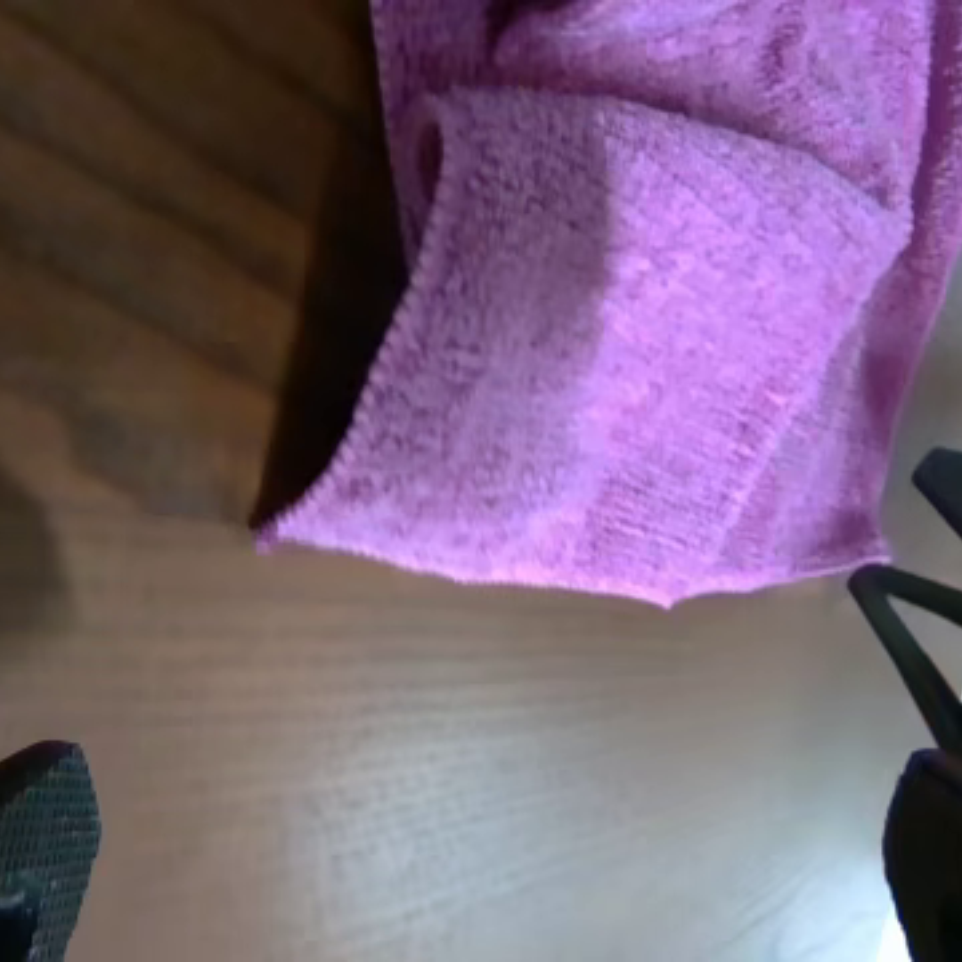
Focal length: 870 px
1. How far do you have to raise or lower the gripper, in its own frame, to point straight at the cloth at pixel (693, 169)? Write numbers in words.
up by two inches
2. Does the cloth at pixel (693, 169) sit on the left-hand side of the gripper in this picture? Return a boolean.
false
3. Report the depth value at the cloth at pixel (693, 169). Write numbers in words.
six inches
